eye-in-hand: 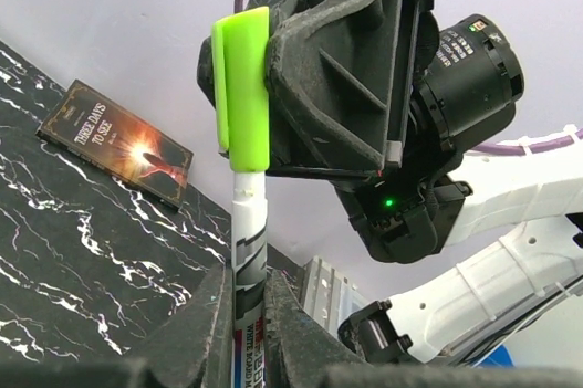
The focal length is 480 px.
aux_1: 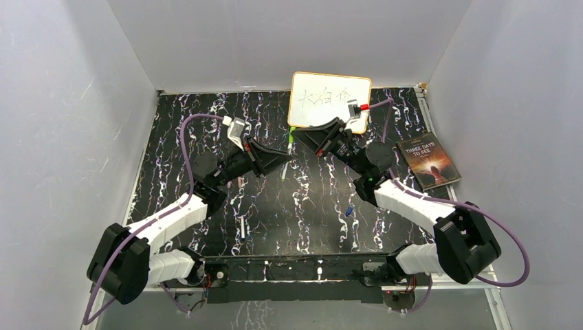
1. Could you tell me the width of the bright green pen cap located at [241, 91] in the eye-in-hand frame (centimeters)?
1.3 cm
